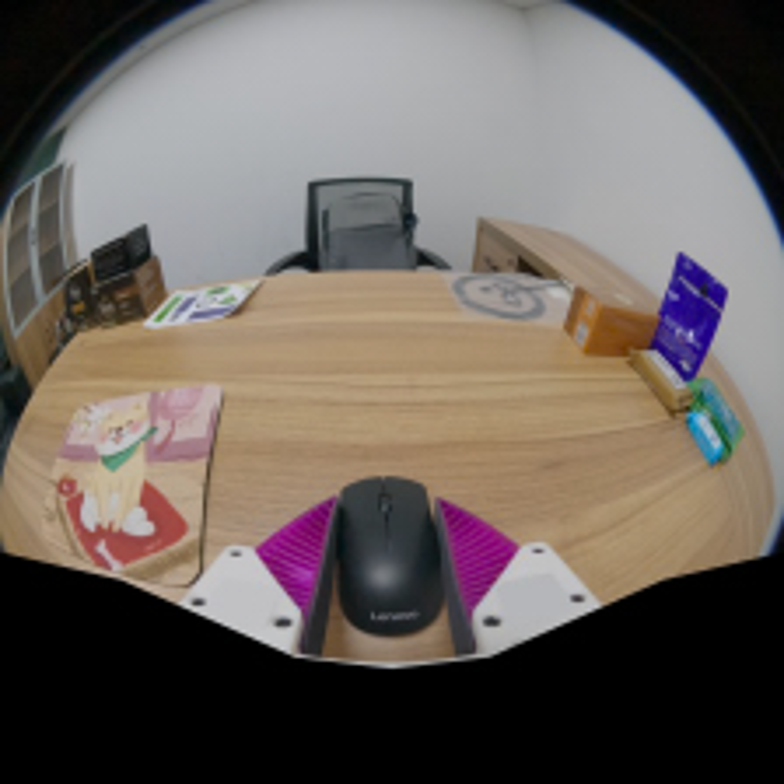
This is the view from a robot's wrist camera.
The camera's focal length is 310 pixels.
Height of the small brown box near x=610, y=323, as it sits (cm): 7.7
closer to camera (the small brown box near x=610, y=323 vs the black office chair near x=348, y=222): small brown box
